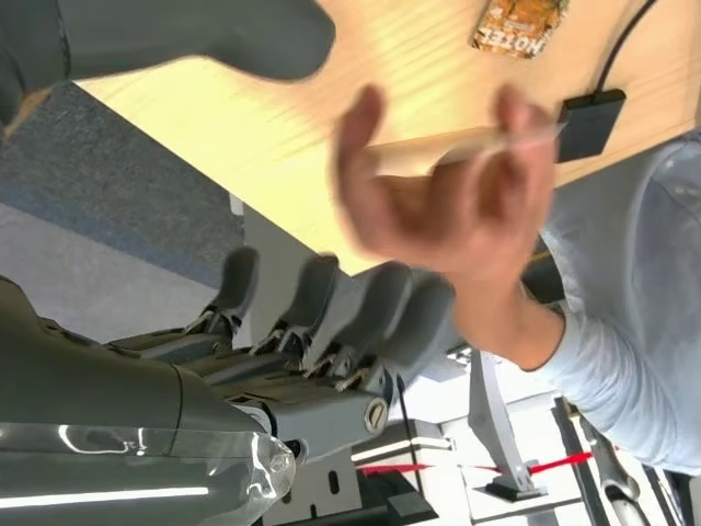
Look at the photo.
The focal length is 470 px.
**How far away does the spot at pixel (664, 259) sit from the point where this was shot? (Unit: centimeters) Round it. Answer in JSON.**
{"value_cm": 57}

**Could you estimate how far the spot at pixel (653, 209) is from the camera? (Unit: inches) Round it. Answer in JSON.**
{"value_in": 24}

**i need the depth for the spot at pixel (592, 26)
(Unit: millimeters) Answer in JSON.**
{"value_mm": 321}

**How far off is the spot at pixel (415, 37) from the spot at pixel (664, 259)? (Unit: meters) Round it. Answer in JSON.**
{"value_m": 0.46}

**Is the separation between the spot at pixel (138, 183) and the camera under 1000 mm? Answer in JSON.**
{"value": false}

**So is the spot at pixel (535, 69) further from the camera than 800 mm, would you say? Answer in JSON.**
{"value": false}

